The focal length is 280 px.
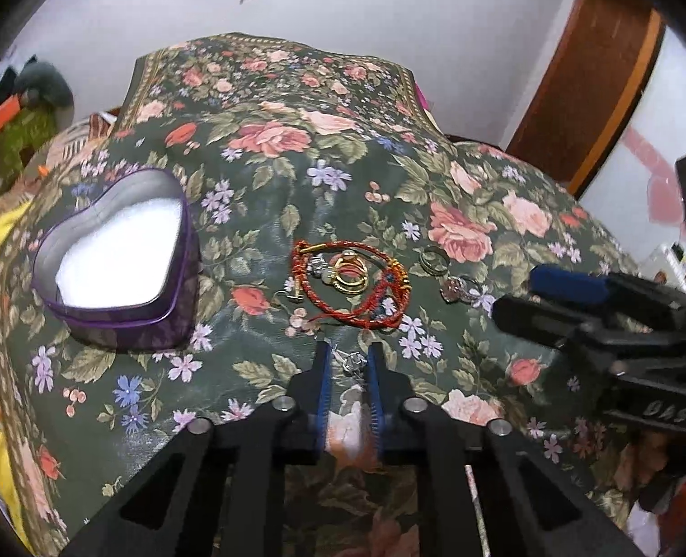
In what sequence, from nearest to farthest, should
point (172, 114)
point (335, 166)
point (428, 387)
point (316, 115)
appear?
1. point (428, 387)
2. point (335, 166)
3. point (316, 115)
4. point (172, 114)

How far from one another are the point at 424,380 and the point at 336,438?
51 millimetres

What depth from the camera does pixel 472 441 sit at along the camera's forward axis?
63mm

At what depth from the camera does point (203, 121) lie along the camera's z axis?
0.178m

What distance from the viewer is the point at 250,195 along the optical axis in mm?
160

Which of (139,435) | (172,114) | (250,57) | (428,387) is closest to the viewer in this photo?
(139,435)

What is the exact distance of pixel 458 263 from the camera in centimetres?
17.8

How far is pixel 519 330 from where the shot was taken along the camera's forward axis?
10.1 cm

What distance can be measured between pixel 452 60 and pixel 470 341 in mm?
1812

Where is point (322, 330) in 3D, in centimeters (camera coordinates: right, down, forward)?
(-0.9, 2.4, 12.7)

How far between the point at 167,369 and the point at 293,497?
0.242 ft

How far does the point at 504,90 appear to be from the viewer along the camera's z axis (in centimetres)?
140.7

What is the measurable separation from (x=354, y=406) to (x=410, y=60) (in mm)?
1717

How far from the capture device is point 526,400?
0.388 ft

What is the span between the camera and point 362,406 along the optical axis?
11.0 cm

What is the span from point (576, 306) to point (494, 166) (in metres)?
0.197

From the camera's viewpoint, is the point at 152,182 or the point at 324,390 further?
the point at 152,182

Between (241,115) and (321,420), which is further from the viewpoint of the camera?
(241,115)

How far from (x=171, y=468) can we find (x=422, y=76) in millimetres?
1831

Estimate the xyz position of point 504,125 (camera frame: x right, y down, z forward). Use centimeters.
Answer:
(127.5, -123.2, 169.7)

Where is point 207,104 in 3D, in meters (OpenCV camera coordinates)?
(-0.247, -0.314, 0.386)

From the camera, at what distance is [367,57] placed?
2.055 feet

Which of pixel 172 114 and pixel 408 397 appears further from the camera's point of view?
pixel 172 114
